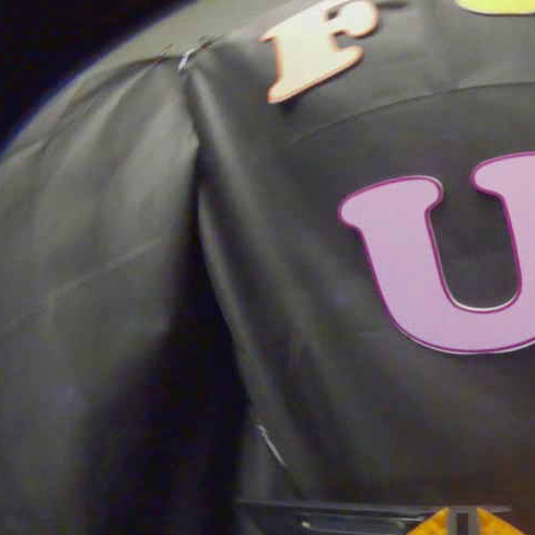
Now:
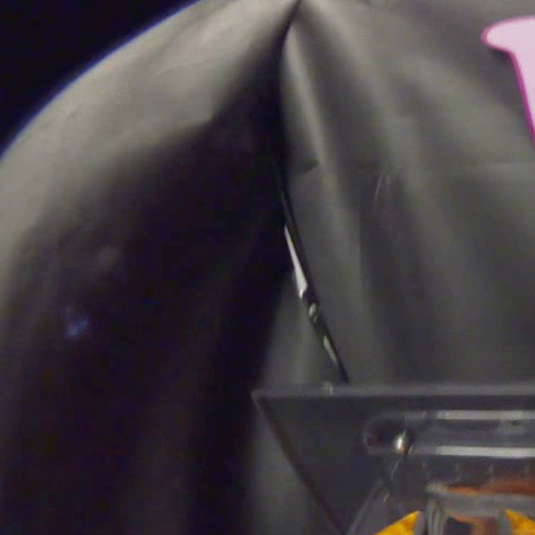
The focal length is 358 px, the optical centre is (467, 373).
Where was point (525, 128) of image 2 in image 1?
[379, 301]
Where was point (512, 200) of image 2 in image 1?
[382, 360]
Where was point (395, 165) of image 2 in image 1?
[300, 343]
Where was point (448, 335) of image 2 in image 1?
[358, 450]
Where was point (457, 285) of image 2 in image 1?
[358, 418]
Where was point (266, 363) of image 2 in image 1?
[242, 477]
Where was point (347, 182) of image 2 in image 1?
[270, 363]
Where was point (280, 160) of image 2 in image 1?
[226, 346]
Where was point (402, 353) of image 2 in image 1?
[329, 464]
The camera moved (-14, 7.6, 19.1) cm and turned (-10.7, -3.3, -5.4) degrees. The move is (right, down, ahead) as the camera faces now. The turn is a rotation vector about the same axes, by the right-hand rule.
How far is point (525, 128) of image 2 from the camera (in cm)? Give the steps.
In image 1: (379, 301)
Lens distortion: too large to triangulate
Estimated depth ≈ 27.8 cm
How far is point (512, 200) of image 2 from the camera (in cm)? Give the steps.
In image 1: (382, 360)
Lens distortion: too large to triangulate
Estimated depth ≈ 33.7 cm
